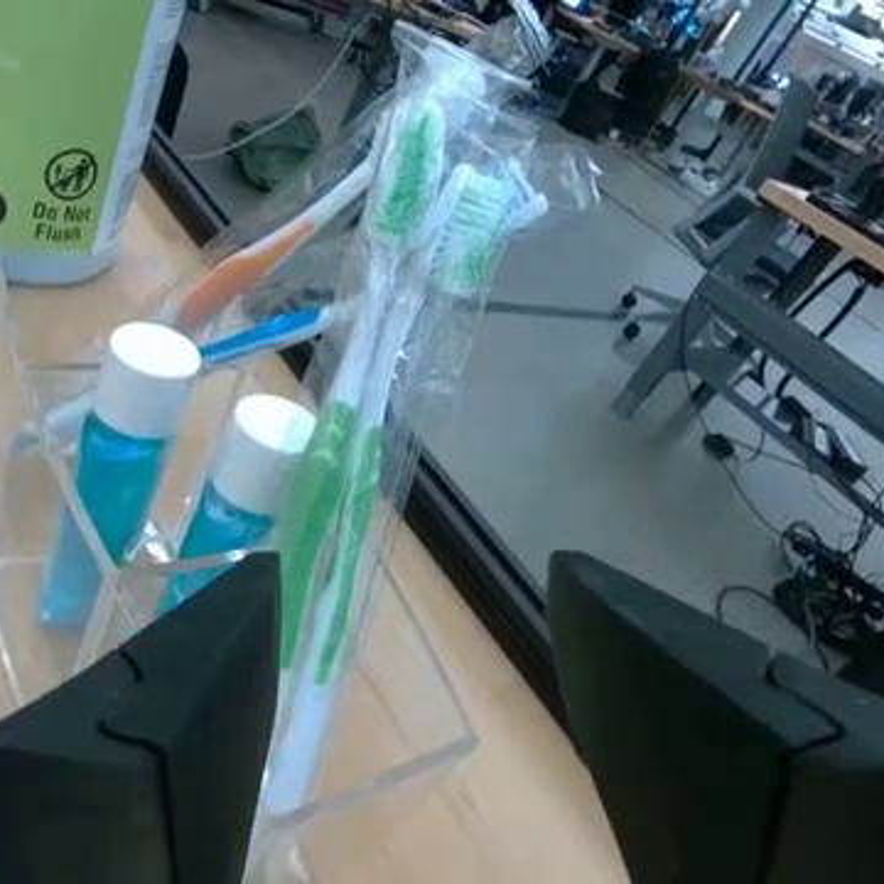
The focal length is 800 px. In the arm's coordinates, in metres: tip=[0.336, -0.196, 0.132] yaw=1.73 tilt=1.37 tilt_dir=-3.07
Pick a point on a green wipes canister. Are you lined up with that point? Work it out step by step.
Green wipes canister: at (25, 74)
Going straight down, the gripper lands: below the image
Gap right in the image ≈ -0.132 m
Gap up in the image ≈ 0.247 m
Image right, in the arm's axes = (cos(yaw), sin(yaw)) = (cos(1.73), sin(1.73)) = (-0.159, 0.987)
Image up, in the arm's axes = (-sin(yaw), cos(yaw)) = (-0.987, -0.159)
Move = gap right × image right + gap up × image up = -0.132 × (-0.159, 0.987) + 0.247 × (-0.987, -0.159) = (-0.223, -0.170) m
Target = tip + move = (0.336, -0.196) + (-0.223, -0.170) = (0.113, -0.366) m
Distance to move = √((-0.223)² + (-0.170)²) = 0.280 m
Lined up (within 0.02 m)? 0.280 ≥ 0.02, so no
